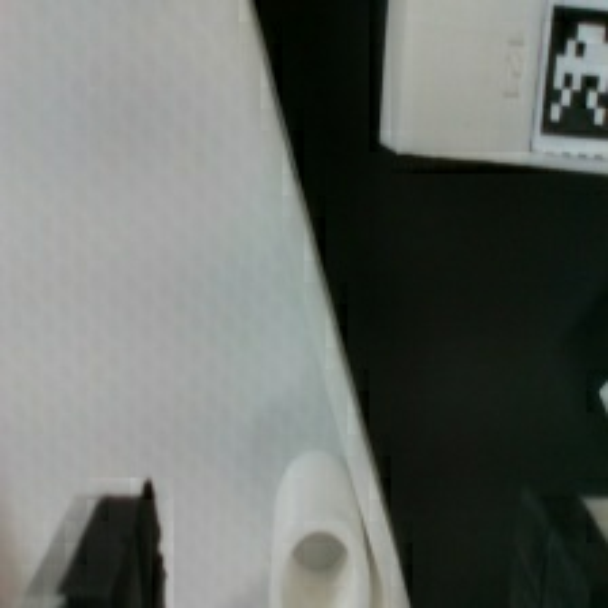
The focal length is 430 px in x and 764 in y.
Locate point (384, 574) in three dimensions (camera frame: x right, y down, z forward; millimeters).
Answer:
(25, 51, 142)

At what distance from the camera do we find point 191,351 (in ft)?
0.512

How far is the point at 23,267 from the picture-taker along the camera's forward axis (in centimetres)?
15.0

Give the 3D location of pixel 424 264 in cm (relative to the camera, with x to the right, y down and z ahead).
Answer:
(4.2, -0.7, 15.6)

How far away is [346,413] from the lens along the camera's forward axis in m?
0.137

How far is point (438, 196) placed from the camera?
152 millimetres

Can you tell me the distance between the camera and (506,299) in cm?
15.8

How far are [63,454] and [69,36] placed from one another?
0.084 metres

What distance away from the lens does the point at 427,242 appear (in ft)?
0.507

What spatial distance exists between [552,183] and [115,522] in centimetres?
15.0

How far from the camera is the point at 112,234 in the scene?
0.491 ft

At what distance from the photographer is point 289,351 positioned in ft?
0.515

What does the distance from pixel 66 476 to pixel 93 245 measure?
0.052 meters

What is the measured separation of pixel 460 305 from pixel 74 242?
0.138 m

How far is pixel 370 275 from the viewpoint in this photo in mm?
156

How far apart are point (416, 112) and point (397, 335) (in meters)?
0.053

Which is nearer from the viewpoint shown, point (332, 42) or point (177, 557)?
point (332, 42)

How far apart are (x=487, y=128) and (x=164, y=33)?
0.102 meters

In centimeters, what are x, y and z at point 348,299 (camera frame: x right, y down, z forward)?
(1.5, 0.0, 15.7)
